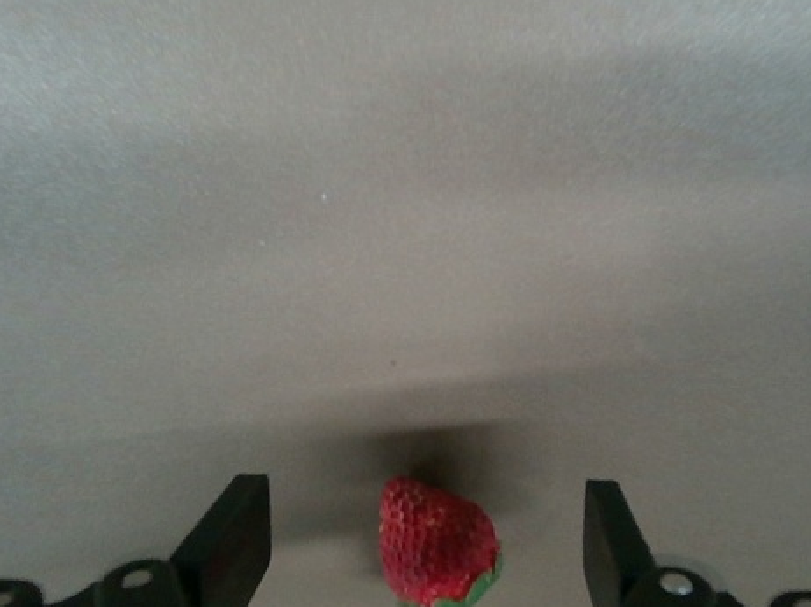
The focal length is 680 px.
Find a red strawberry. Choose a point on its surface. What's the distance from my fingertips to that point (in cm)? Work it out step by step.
Where the fingertips would meet: at (426, 529), depth ≈ 16.4 cm
Red strawberry: at (441, 558), depth ≈ 16.9 cm
Forward = object depth - fingertip depth = 16.9 - 16.4 = 0.5 cm
Right of the fingertips ≈ 0.3 cm
Down from the fingertips ≈ 0.9 cm
Total distance = √(forward² + right² + down²) = √(0.5² + 0.3² + 0.9²) = 1.1 cm
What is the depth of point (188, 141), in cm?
16.2
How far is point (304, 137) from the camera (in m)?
0.164
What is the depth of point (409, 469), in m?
0.186
